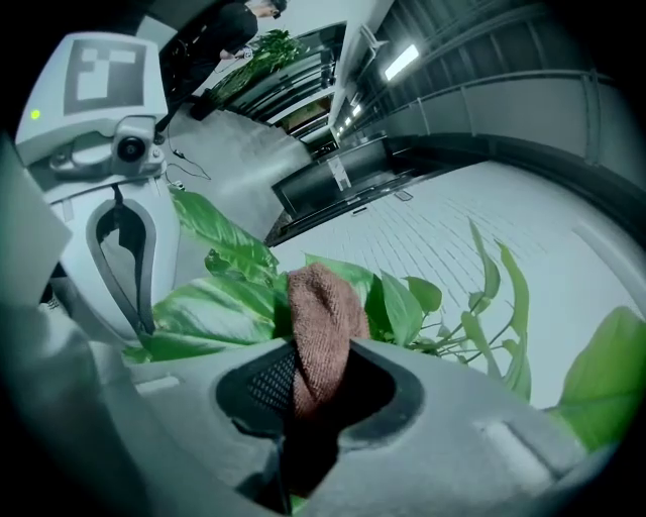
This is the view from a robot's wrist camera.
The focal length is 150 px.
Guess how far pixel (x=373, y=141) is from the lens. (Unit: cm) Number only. 246.3
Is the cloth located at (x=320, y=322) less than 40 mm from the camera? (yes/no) no
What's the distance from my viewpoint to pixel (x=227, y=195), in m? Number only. 1.737
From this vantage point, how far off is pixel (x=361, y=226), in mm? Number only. 1279
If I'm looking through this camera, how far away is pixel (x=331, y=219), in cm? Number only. 168.4
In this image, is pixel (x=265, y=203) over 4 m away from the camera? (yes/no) no
